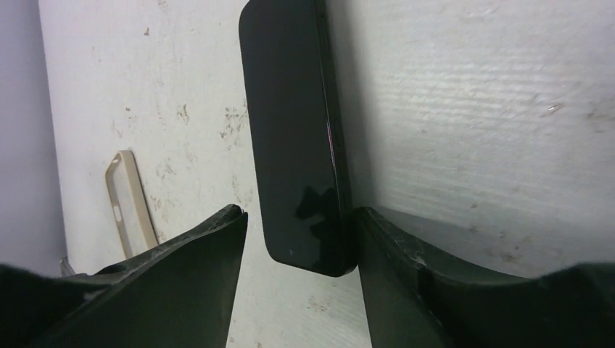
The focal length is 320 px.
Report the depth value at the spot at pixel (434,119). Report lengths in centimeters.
Looking through the camera, the spot at pixel (434,119) is about 12.4 cm away.
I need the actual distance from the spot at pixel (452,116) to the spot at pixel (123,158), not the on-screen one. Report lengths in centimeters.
Taking depth into account, the spot at pixel (452,116) and the spot at pixel (123,158) are 33.0 cm apart.
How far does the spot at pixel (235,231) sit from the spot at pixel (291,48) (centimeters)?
distance from the spot at pixel (291,48) to the spot at pixel (235,231) is roughly 8.8 cm
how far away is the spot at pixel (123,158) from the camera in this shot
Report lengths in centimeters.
Judging by eye, the spot at pixel (123,158) is 33.5 cm from the camera.
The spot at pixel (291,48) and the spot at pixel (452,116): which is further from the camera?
When the spot at pixel (291,48) and the spot at pixel (452,116) are compared by camera distance, the farther is the spot at pixel (291,48).
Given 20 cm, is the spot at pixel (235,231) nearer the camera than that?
Yes
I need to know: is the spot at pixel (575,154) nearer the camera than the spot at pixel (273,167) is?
Yes
